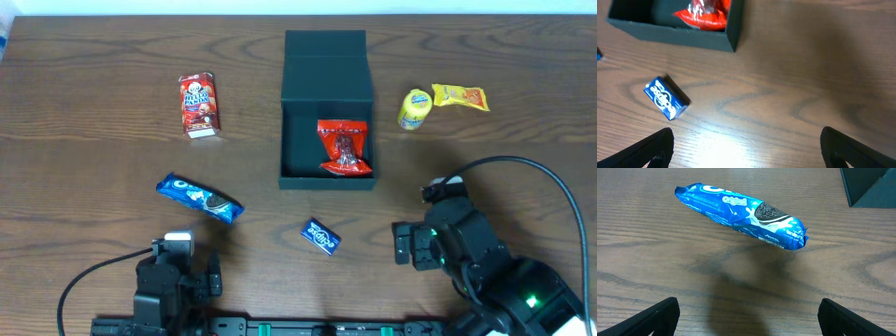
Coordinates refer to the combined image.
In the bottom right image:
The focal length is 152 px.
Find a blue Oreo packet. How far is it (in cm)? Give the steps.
Pixel: (742, 215)
Edge pixels: (676, 186), (808, 238)
Span in pixels = √((808 − 676)² + (238 − 186)²) = 142 px
True span ≈ 18.4 cm
Depth = focal length × true span ÷ span in pixels = 152 × 18.4 ÷ 142 = 19.7 cm
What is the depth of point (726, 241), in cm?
21.9
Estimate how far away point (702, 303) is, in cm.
18.9
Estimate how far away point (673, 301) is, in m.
0.090
